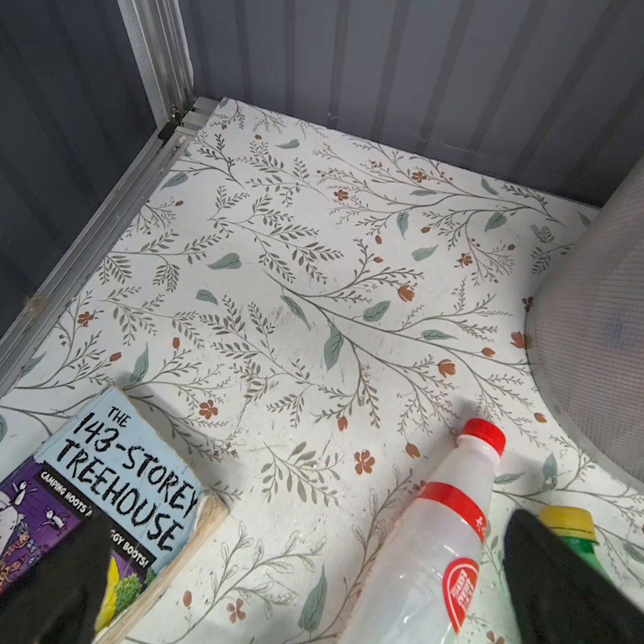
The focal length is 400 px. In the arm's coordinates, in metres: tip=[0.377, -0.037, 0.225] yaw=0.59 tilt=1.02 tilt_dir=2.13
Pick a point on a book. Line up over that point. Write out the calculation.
Book: at (106, 468)
Going straight down, the gripper lands at: (290, 558)
Offset right in the image ≈ -0.128 m
Offset up in the image ≈ 0.051 m
Image right, in the arm's axes = (cos(yaw), sin(yaw)) = (cos(0.59), sin(0.59)) = (0.831, 0.556)
Image up, in the arm's axes = (-sin(yaw), cos(yaw)) = (-0.556, 0.831)
Move = offset right * image right + offset up * image up = -0.128 * (0.831, 0.556) + 0.051 * (-0.556, 0.831) = (-0.135, -0.029) m
Goal = tip + move = (0.377, -0.037) + (-0.135, -0.029) = (0.242, -0.066) m
Length of the move = sqrt((-0.135)^2 + (-0.029)^2) = 0.138 m
Already lined up (within 0.02 m)? 0.138 >= 0.02, so no
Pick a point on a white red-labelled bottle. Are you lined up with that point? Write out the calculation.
White red-labelled bottle: at (409, 613)
Going straight down, the gripper lands at: (290, 558)
Offset right in the image ≈ 0.065 m
Offset up in the image ≈ -0.027 m
Image right, in the arm's axes = (cos(yaw), sin(yaw)) = (cos(0.59), sin(0.59)) = (0.831, 0.556)
Image up, in the arm's axes = (-sin(yaw), cos(yaw)) = (-0.556, 0.831)
Move = offset right * image right + offset up * image up = 0.065 * (0.831, 0.556) + (-0.027) * (-0.556, 0.831) = (0.069, 0.014) m
Goal = tip + move = (0.377, -0.037) + (0.069, 0.014) = (0.446, -0.023) m
Length of the move = sqrt(0.069^2 + 0.014^2) = 0.070 m
Lined up (within 0.02 m)? 0.070 >= 0.02, so no
